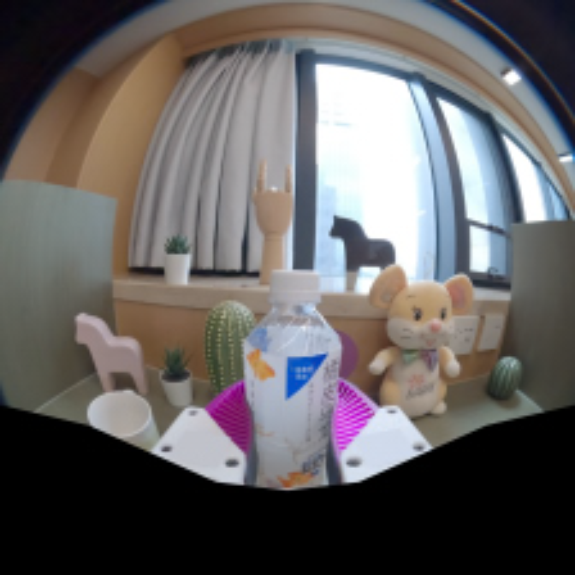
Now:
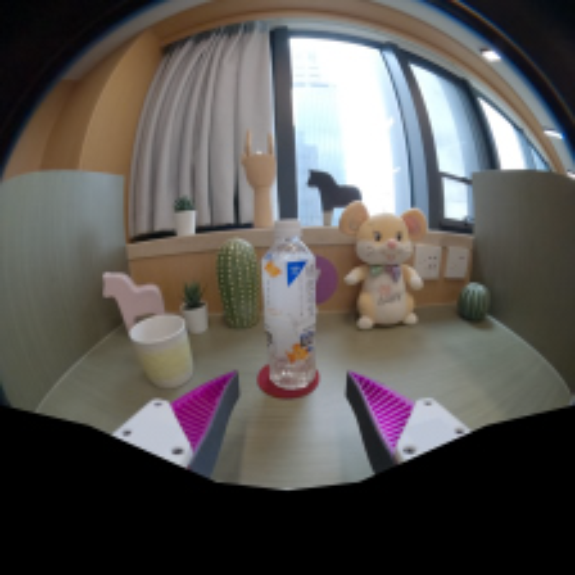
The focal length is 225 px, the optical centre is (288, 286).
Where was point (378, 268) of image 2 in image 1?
[413, 354]
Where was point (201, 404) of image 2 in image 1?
on the gripper
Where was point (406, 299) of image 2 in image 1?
[439, 387]
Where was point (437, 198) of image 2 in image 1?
[464, 249]
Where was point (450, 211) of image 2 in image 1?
[475, 263]
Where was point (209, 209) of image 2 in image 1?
[213, 250]
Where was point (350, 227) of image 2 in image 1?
[382, 298]
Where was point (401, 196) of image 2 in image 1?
[425, 242]
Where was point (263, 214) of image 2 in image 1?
[271, 266]
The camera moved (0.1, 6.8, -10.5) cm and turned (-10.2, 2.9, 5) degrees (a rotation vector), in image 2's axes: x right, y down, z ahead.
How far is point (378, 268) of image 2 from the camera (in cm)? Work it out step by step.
In image 1: (413, 354)
Lens distortion: too large to triangulate
Estimated depth ≈ 42.2 cm
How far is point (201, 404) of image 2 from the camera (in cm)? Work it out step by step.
In image 1: it moves with the camera, so can't triangulate
Estimated depth ≈ 10.3 cm
